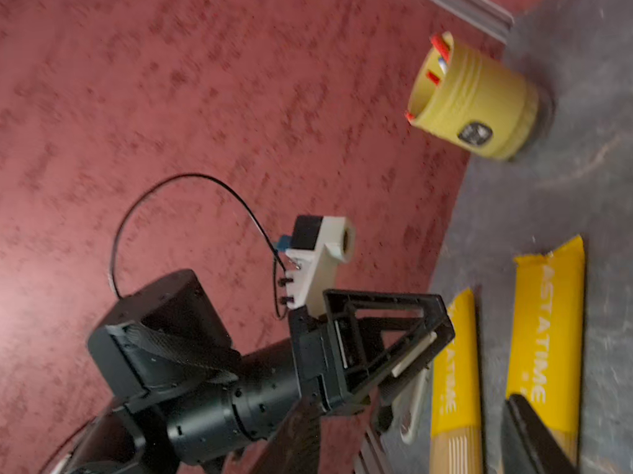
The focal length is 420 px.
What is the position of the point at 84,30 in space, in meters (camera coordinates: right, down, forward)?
(-0.326, -0.286, 0.659)

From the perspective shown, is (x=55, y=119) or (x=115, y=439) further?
(x=55, y=119)

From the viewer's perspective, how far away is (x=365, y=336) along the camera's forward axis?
307 millimetres

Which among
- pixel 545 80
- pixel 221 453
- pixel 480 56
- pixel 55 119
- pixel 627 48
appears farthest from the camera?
pixel 55 119

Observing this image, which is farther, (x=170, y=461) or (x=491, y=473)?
(x=491, y=473)

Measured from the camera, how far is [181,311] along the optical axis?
30.8cm

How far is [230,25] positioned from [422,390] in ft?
1.943

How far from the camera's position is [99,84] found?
0.667 metres

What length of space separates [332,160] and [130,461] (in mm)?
485

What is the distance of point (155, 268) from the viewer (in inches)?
27.45

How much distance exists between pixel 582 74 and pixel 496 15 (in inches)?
12.65

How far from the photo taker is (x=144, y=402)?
0.321 m

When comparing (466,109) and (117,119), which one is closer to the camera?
(466,109)

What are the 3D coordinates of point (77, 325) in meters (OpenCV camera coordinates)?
(-0.323, 0.109, 0.695)

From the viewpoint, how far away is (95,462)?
1.052ft

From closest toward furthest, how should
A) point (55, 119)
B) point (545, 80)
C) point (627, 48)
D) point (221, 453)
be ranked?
1. point (221, 453)
2. point (627, 48)
3. point (545, 80)
4. point (55, 119)

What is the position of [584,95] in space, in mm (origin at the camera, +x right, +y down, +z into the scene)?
(306, -151, 416)

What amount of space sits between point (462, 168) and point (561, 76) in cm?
28.1

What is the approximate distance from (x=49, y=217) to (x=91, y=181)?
6.7cm

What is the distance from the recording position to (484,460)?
1.407 ft

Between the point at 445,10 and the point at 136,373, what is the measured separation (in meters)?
0.707

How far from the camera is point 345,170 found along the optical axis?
2.344 feet

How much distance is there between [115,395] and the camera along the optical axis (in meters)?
0.324
